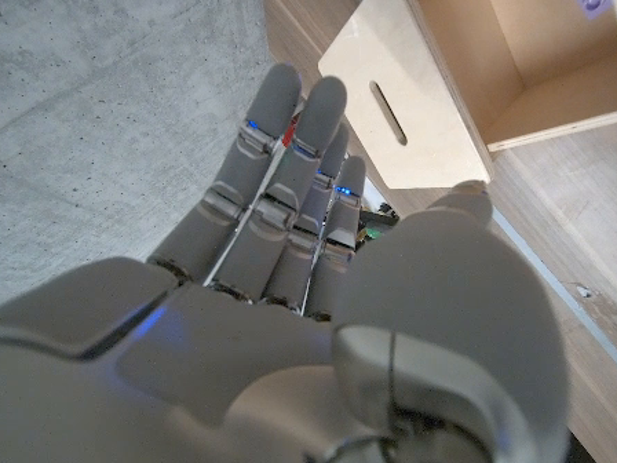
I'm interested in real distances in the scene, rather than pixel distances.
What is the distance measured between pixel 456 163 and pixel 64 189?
70.3cm

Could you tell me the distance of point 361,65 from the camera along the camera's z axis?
25.0 cm

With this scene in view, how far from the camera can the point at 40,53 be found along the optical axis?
414 mm

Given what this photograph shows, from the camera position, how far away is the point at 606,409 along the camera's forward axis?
0.440 meters

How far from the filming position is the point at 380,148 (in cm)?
30.2

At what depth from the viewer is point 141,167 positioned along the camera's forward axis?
73.0cm

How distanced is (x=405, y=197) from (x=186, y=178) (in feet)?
2.098

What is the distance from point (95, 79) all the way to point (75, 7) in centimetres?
10.6

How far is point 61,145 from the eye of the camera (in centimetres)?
54.2

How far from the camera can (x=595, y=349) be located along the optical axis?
0.382 m

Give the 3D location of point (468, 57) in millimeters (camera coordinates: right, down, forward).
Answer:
(120, -120, 219)

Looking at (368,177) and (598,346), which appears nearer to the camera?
(598,346)

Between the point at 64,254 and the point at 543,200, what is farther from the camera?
the point at 64,254

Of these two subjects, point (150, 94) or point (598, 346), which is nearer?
point (598, 346)

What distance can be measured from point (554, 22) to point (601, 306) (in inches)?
12.01

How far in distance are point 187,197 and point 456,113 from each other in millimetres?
940

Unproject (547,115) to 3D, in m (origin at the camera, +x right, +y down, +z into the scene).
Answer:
(0.158, -0.071, 0.190)

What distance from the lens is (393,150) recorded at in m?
0.289

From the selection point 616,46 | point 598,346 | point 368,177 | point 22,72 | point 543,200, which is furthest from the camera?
point 368,177

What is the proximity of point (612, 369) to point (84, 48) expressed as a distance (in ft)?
2.700

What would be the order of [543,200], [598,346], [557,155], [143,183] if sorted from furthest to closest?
1. [143,183]
2. [598,346]
3. [543,200]
4. [557,155]

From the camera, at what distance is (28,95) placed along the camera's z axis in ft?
1.466

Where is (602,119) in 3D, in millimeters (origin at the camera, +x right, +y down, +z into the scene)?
(155, -55, 149)
